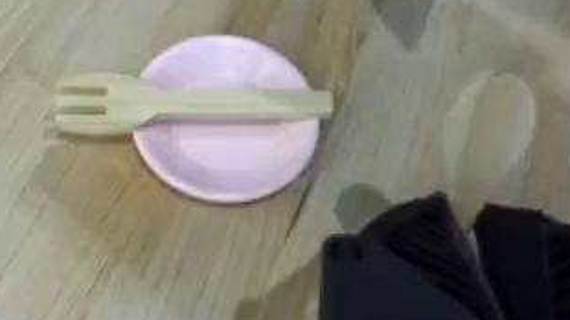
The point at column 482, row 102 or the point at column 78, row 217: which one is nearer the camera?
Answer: the point at column 78, row 217
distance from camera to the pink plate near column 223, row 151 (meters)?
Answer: approximately 0.284m
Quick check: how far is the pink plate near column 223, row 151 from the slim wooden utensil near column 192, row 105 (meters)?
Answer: approximately 0.024m
